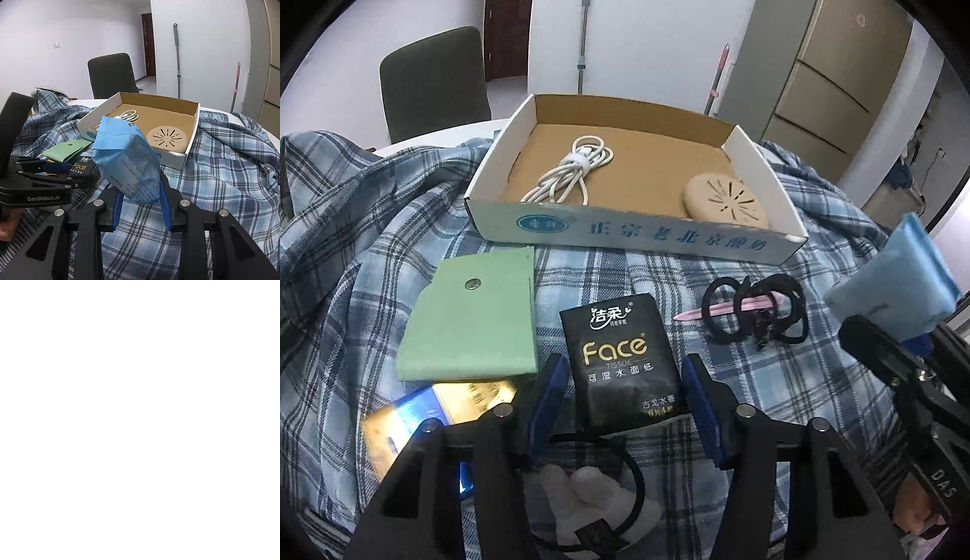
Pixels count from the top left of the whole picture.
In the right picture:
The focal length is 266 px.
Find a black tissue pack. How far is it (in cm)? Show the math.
Position in the image: (623, 359)
Edges: (571, 374), (672, 354)
Apparent size = √((672 − 571)² + (374 − 354)²) = 103 px
True size ≈ 4.7 cm
Depth = focal length × true size / apparent size = 266 × 4.7 / 103 = 12.1 cm
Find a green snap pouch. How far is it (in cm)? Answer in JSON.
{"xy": [474, 318], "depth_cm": 11.3}
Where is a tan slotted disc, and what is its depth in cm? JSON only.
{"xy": [727, 203], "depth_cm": 20.5}
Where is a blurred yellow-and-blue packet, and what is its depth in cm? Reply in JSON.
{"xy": [417, 406], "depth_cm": 8.3}
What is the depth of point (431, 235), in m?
0.15
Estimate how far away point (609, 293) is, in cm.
15.9
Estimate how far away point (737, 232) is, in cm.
16.0
